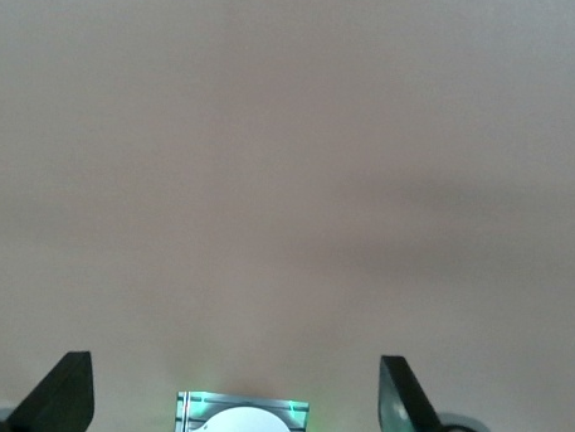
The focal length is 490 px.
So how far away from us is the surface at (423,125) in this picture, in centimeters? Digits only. 60.1
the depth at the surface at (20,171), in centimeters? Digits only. 60.0
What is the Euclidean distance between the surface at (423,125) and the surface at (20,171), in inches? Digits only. 20.0
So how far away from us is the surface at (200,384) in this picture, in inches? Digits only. 28.7
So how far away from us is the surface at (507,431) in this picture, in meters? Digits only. 0.783
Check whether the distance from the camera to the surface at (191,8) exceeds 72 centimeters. no
